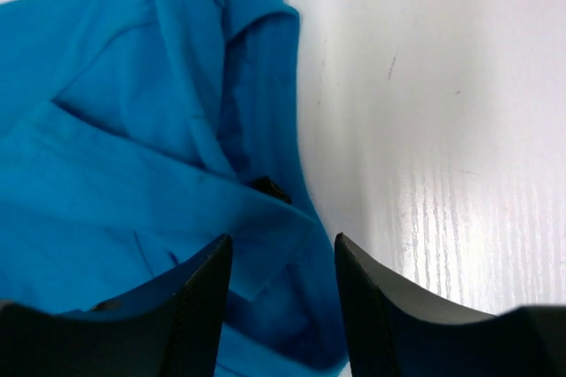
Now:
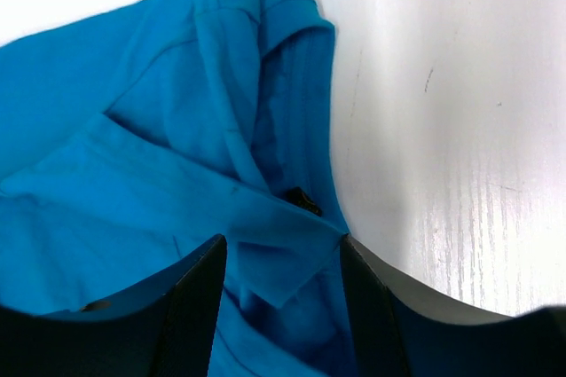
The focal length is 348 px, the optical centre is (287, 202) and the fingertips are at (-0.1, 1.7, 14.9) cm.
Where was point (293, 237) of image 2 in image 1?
[264, 226]
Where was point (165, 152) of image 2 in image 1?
[123, 142]
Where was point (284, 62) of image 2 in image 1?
[248, 49]
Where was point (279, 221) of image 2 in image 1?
[249, 210]
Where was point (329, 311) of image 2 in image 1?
[301, 301]
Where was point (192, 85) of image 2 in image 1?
[152, 71]
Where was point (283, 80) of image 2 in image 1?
[247, 67]
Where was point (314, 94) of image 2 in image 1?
[280, 82]
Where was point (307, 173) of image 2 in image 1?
[275, 162]
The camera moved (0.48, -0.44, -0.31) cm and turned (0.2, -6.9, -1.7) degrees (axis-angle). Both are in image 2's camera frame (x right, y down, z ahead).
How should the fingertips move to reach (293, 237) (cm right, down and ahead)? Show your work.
Match in image 1: (264, 226)
Lens distortion: small
Corrected for the turn = (264, 226) rotated by (-0.2, 6.9, 1.7) degrees = (305, 227)
Parallax in x = 305 - 293 = 12 px
Pixels from centre = 305 - 287 = 18 px
Depth = (focal length * move right - pixels from centre * move ahead) / parallax = (348 * 0.48 - 18 * (-0.31)) / 12 = (167.04 - (-5.58)) / 12 = 172.62 / 12 = 14.4 cm
Right of the camera = (x - centre x) * depth / focal length = (293 - 287) * 14.4 / 348 = 0.2 cm
Down from the camera = (y - centre y) * depth / focal length = (237 - 202) * 14.4 / 348 = 1.4 cm
Offset = (right, down, depth) - fingertips = (0.2, 1.4, 14.4) - (-0.1, 1.7, 14.9) = (0.3, -0.3, -0.5) cm
Between the fingers? yes
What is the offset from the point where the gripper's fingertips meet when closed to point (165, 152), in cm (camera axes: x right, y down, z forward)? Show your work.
Match in image 1: (123, 142)
Lens distortion: small
Corrected for the turn = (123, 142) rotated by (-0.2, 6.9, 1.7) degrees = (173, 142)
Parallax in y = 142 - 152 = -10 px
Pixels from centre = 142 - 202 = -60 px
Depth = (focal length * move down - pixels from centre * move ahead) / parallax = (348 * (-0.44) - (-60) * (-0.31)) / (-10) = (-153.12 - 18.6) / (-10) = -171.72 / (-10) = 17.2 cm
Right of the camera = (x - centre x) * depth / focal length = (165 - 287) * 17.2 / 348 = -6.0 cm
Down from the camera = (y - centre y) * depth / focal length = (152 - 202) * 17.2 / 348 = -2.5 cm
Offset = (right, down, depth) - fingertips = (-6.0, -2.5, 17.2) - (-0.1, 1.7, 14.9) = (-5.9, -4.2, 2.3) cm
Between the fingers? no
